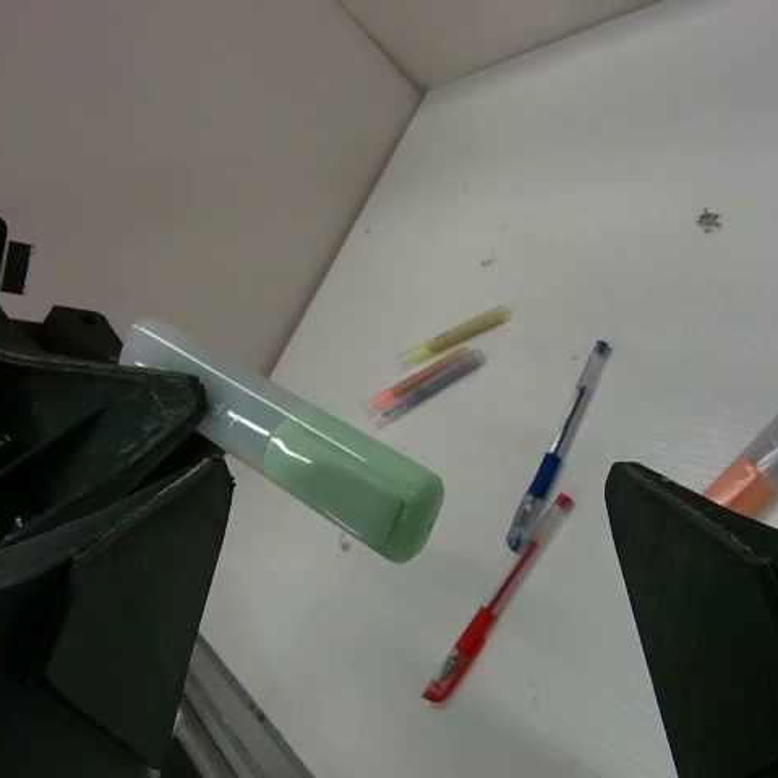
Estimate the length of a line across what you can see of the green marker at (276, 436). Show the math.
True size ≈ 2.0 cm
Endpoints: (256, 471), (299, 399)
Size in pixels = sqrt((299 - 256)^2 + (471 - 399)^2) = 84 px
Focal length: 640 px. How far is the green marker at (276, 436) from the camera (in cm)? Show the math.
Depth = focal length * true size / size in pixels = 640 * 2.0 / 84 = 15.2 cm
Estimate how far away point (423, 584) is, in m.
0.434
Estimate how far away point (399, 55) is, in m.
0.803
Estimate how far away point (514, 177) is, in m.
0.605
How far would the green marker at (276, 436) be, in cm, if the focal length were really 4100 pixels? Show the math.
Depth = focal length * true size / size in pixels = 4100 * 2.0 / 84 = 97.6 cm
